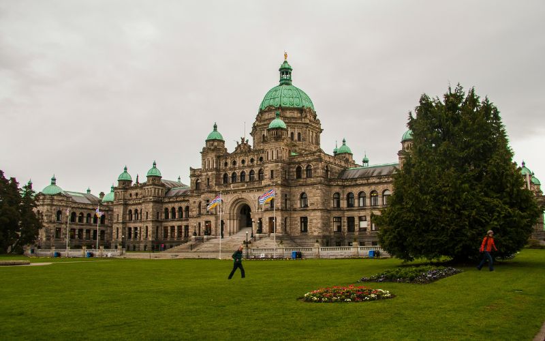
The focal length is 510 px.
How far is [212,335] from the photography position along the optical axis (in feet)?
42.6

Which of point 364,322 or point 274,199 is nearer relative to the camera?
point 364,322

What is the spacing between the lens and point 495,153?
32.7 metres

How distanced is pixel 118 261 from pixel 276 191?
27.7m

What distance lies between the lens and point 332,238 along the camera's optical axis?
250 ft

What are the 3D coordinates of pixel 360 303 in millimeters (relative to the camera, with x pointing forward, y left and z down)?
(17547, -3023, 4576)

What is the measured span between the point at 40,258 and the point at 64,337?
6031 cm

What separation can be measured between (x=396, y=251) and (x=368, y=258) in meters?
15.1

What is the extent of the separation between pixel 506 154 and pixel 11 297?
29.2 metres

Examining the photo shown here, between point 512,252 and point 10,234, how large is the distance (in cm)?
7002

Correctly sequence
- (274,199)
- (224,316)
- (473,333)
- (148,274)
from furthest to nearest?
(274,199)
(148,274)
(224,316)
(473,333)

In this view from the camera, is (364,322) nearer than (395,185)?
Yes

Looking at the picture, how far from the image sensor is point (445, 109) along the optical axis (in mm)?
35188

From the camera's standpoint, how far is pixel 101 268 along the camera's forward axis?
40.5 metres

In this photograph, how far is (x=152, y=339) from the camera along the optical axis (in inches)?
496

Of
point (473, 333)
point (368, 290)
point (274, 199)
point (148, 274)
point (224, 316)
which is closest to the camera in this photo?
point (473, 333)

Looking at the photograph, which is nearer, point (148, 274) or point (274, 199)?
point (148, 274)

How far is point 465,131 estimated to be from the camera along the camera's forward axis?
3372 centimetres

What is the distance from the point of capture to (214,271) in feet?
113

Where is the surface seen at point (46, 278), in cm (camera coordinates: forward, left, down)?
(2959, 1315, 629)

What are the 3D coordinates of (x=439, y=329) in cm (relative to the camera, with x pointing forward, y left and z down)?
(1337, -440, 417)

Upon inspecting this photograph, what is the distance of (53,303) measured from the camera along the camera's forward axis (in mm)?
18359

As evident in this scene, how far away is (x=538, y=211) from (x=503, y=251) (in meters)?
3.73
